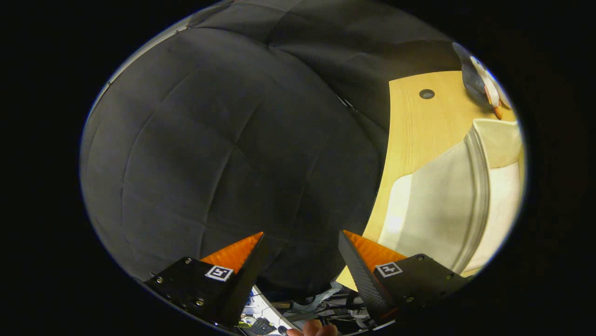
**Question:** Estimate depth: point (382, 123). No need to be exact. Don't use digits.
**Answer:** seventy-eight centimetres

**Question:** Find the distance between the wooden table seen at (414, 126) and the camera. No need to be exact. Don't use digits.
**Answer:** thirty-three centimetres

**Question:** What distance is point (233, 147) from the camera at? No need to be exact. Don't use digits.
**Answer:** fifty centimetres

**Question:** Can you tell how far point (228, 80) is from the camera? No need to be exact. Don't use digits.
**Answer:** forty-four centimetres

